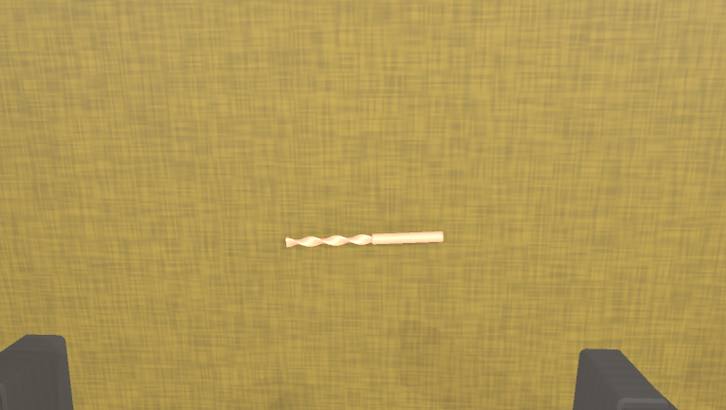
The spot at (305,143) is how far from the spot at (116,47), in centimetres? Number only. 7.9
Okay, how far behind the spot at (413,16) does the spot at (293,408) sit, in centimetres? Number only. 4.1
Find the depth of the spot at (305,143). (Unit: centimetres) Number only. 19.9
